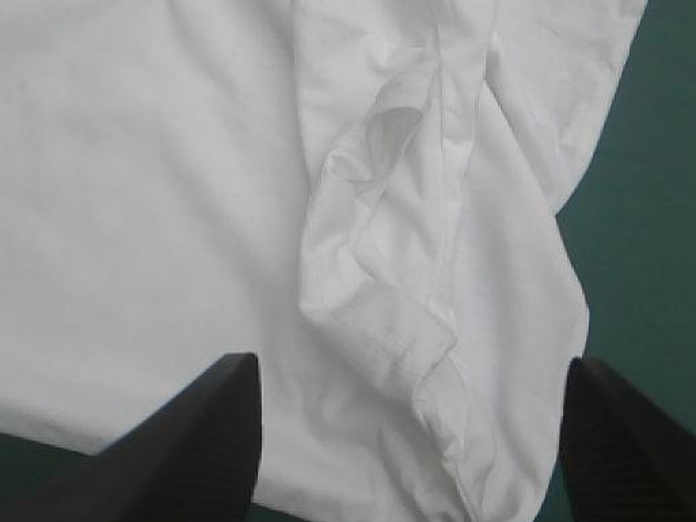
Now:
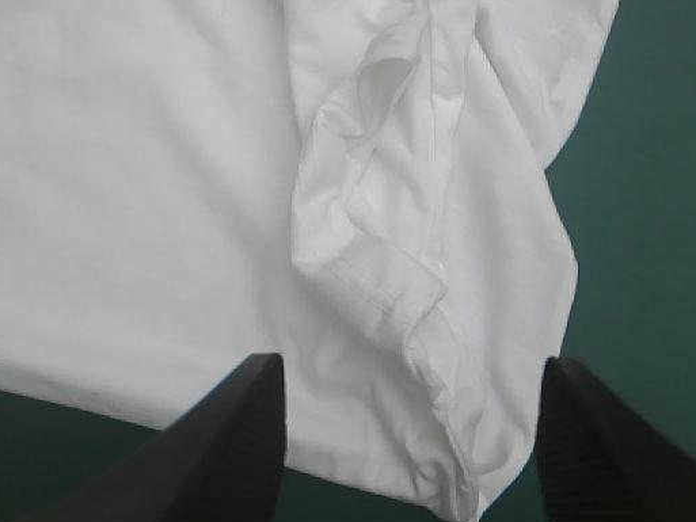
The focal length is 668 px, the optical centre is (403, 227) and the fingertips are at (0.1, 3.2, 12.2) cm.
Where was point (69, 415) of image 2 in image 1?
[72, 459]
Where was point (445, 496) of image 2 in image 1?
out of view
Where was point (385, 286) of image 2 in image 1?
[395, 335]
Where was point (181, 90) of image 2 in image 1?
[190, 132]
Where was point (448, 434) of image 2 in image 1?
[458, 487]
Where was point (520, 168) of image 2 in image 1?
[530, 213]
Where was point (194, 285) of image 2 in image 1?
[200, 329]
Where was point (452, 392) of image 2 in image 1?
[462, 444]
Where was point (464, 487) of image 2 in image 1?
out of view
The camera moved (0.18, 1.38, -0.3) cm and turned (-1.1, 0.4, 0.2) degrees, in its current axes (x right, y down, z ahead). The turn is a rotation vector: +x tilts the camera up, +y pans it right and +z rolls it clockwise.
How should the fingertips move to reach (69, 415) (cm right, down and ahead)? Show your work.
Same point in image 1: (72, 459)
Lens distortion: small
Without the rotation = (72, 459) rotated by (1.1, -0.4, -0.2) degrees = (69, 447)
Disparity in y = 447 - 415 = 32 px
Pixels from centre = 447 - 227 = 220 px
Depth = (focal length × move down - pixels from centre × move ahead) / disparity = (668 × 1.38 - 220 × (-0.3)) / 32 = (921.84 - (-66)) / 32 = 987.84 / 32 = 30.9 cm
Right of the camera ≈ -15.3 cm
Down from the camera ≈ 8.6 cm
From the fingertips = (right, down, depth) - fingertips = (-15.3, 8.6, 30.9) - (0.1, 3.2, 12.2) = (-15.4, 5.4, 18.7) cm
Between the fingers? no
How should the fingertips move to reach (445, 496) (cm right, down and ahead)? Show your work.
Same point in image 1: out of view, so can't triangulate
Depth by eye ≈ 28.0 cm
Right of the camera = (x - centre x) × depth / focal length = (445 - 403) × 28.0 / 668 = 1.8 cm
Down from the camera = (y - centre y) × depth / focal length = (496 - 227) × 28.0 / 668 = 11.3 cm
From the fingertips = (right, down, depth) - fingertips = (1.8, 11.3, 28.0) - (0.1, 3.2, 12.2) = (1.7, 8.1, 15.8) cm
Between the fingers? no
